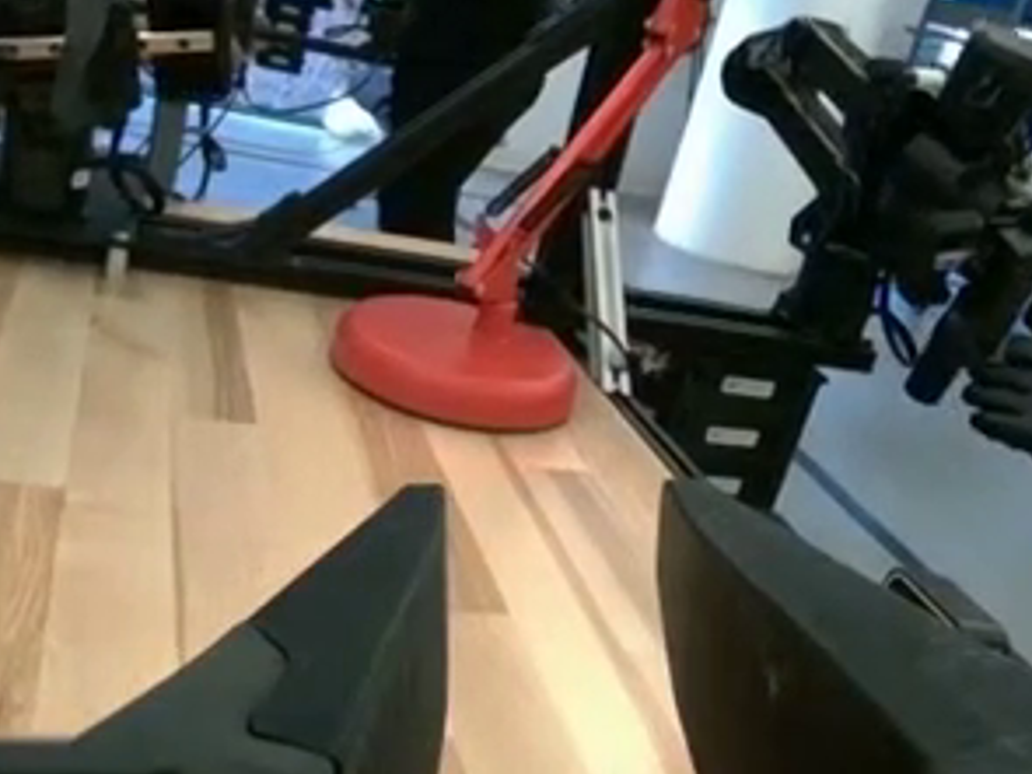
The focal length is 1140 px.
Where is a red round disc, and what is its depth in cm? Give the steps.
Pixel: (481, 376)
Edges: (338, 333), (576, 392)
Apparent size = sqrt((576 - 338)^2 + (392 - 333)^2) = 245 px
Actual size ≈ 14.1 cm
Distance from the camera = focal length * actual size / apparent size = 1140 * 14.1 / 245 = 65.6 cm
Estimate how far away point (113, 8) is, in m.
0.54
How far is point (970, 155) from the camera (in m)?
0.72
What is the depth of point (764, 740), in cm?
8.0
